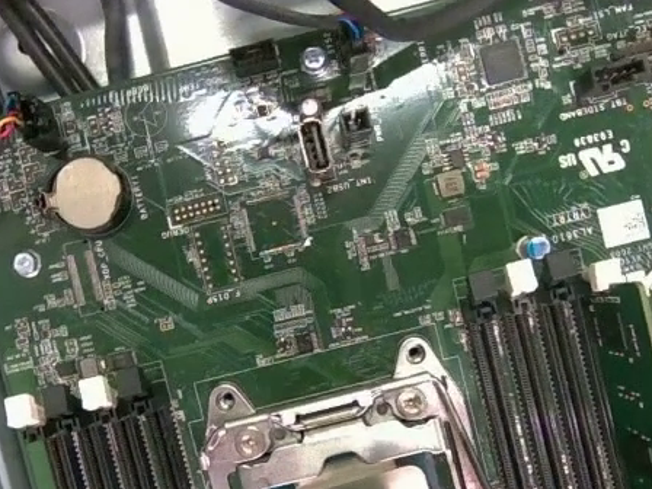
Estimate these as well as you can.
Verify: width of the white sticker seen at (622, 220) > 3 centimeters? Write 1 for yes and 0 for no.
0

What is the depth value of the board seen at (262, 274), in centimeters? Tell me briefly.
Along the camera's viewing axis, the board seen at (262, 274) is 17 centimeters out.

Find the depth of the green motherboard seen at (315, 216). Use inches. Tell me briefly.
The distance from the camera to the green motherboard seen at (315, 216) is 7 inches.

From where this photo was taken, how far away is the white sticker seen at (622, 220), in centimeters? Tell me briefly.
Measured from the camera, the white sticker seen at (622, 220) is 16 centimeters away.

